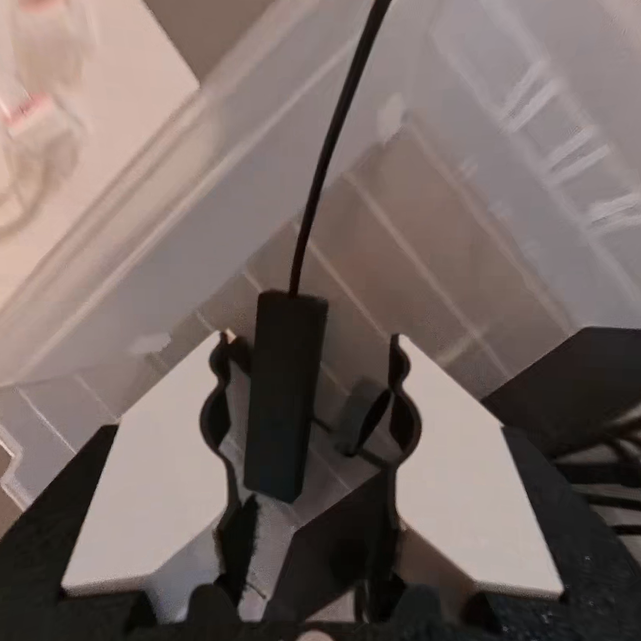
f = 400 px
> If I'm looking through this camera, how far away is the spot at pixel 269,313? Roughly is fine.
19 cm
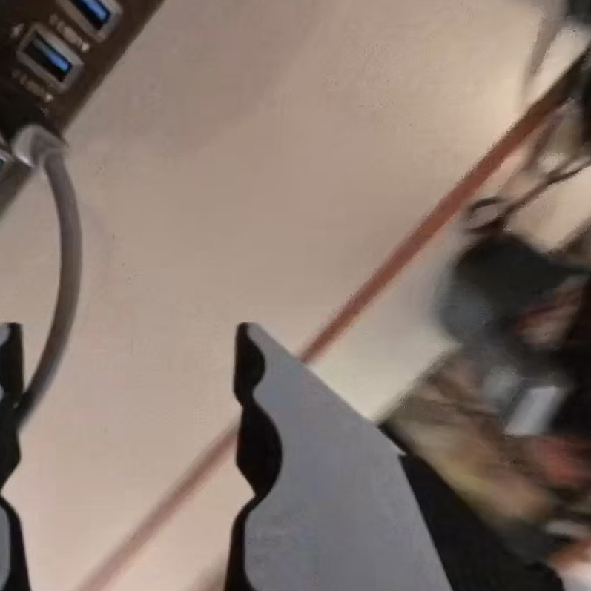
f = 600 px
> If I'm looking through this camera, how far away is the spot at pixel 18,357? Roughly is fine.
12 cm
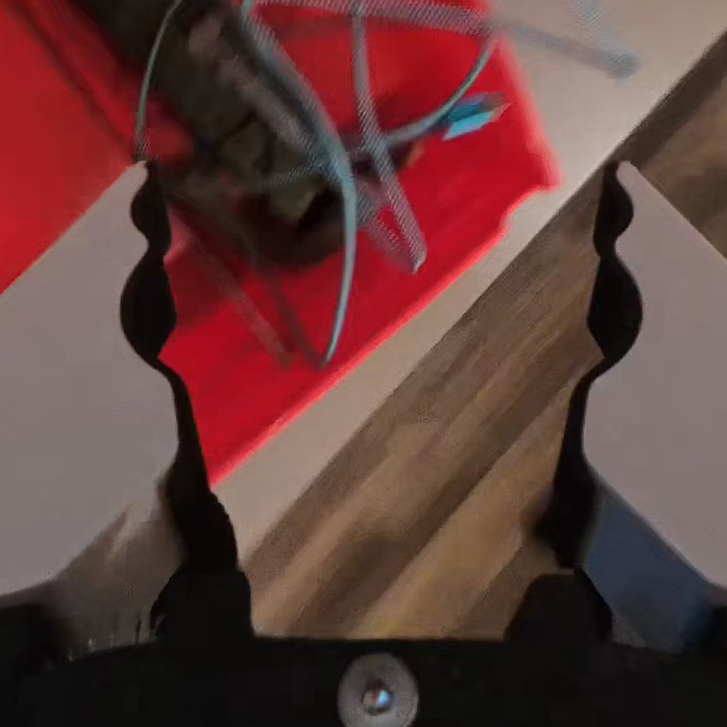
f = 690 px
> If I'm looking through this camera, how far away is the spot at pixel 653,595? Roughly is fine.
7 cm
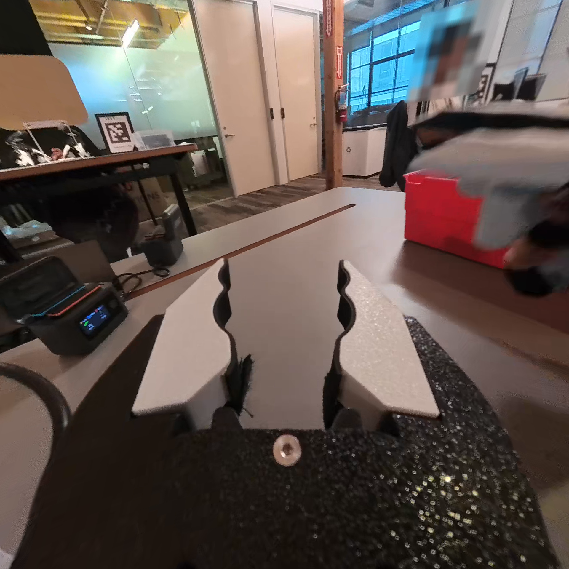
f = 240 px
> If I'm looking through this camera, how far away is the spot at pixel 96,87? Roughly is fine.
264 cm
